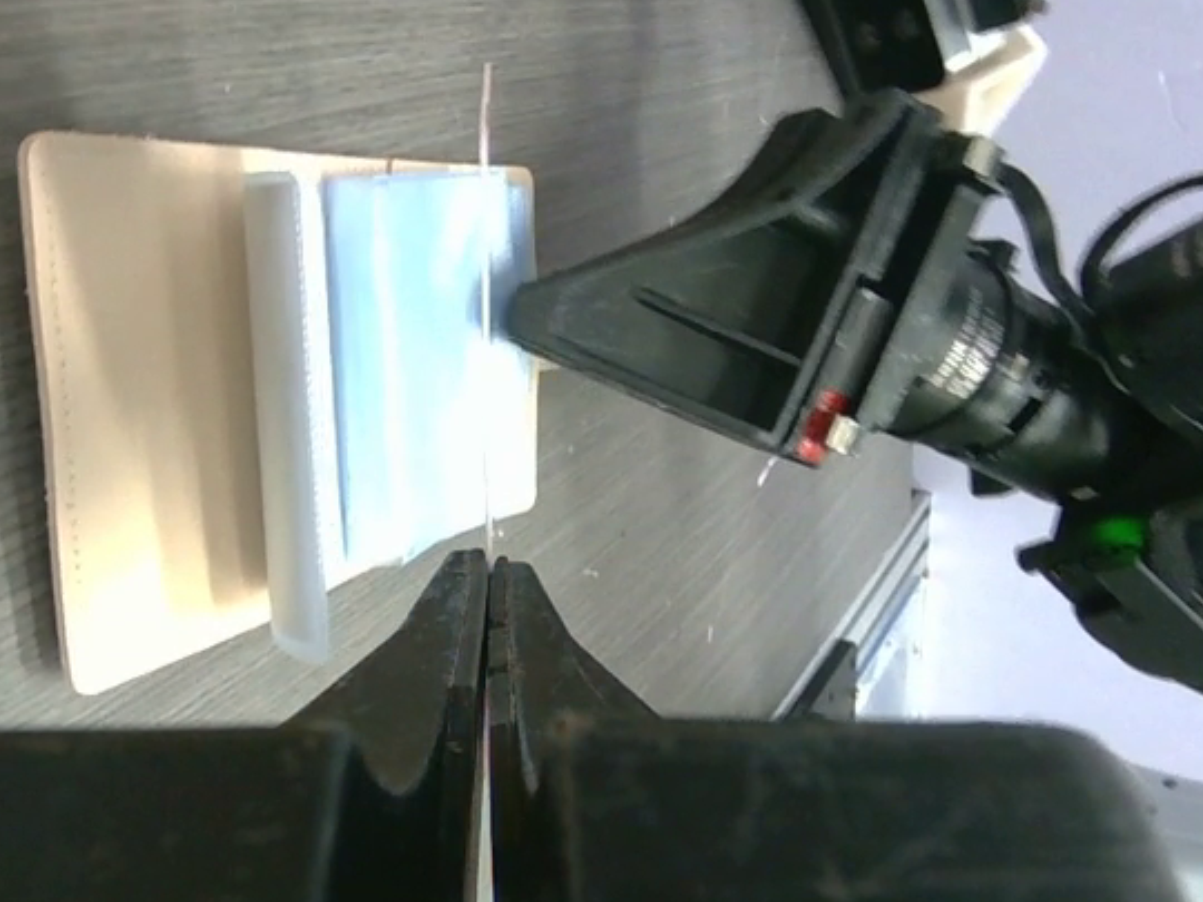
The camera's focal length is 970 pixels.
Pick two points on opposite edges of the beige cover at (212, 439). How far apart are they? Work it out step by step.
Actual size ≈ 10.9 cm
Edge pixels: (197, 651), (234, 149)
Size in pixels = √((234 - 197)² + (651 - 149)²) = 503 px
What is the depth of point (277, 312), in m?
0.198
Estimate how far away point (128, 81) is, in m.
0.185
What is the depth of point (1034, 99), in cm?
61.8
